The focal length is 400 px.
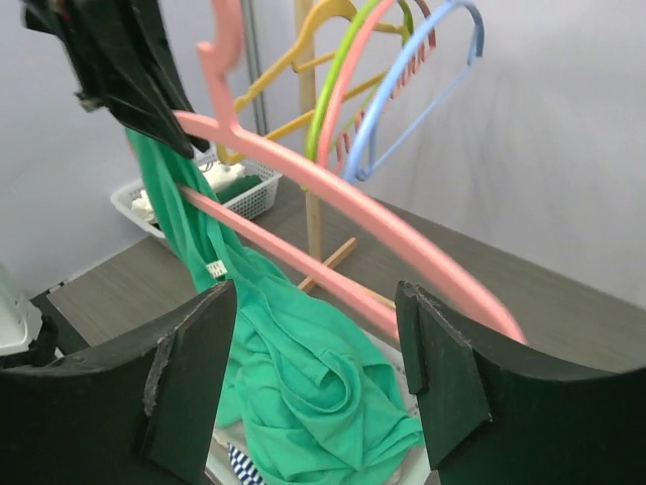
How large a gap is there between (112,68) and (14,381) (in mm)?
311

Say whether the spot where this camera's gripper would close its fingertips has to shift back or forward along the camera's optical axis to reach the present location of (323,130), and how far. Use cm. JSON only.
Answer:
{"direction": "forward", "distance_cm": 20.8}

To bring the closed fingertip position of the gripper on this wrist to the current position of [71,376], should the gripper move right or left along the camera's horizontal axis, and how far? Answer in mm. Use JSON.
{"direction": "left", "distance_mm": 31}

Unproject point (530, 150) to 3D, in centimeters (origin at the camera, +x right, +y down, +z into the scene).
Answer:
(38.1, -17.0, 72.5)

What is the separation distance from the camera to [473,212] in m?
0.877

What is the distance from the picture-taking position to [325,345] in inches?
17.15

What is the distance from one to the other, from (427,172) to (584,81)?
347mm

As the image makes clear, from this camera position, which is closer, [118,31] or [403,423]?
[118,31]

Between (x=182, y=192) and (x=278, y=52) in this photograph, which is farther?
(x=278, y=52)

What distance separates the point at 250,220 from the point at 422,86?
49.9 centimetres

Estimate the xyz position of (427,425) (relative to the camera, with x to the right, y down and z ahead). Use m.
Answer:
(0.028, 0.051, 0.108)

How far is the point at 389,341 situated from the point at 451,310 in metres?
0.619

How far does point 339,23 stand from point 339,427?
798mm

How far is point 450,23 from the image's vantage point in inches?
27.55

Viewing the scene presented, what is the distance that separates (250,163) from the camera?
1.036 metres

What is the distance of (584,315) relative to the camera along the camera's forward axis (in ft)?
2.403

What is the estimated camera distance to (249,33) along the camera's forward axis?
3.258 ft

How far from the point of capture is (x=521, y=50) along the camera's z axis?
0.650m

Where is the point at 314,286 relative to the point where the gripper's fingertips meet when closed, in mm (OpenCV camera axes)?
(-18, 73, 660)

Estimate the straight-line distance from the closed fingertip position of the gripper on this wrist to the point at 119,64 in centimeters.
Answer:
24.1

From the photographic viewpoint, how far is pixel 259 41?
1.016 meters

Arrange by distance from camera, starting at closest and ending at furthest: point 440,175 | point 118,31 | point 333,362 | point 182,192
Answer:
point 118,31
point 182,192
point 333,362
point 440,175

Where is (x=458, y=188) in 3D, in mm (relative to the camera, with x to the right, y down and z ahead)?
(296, -118, 871)

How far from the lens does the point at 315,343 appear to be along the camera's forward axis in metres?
0.434

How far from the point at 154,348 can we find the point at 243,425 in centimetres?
44.5

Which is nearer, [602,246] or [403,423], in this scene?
[403,423]

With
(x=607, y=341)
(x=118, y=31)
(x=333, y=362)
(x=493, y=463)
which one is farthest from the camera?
(x=607, y=341)
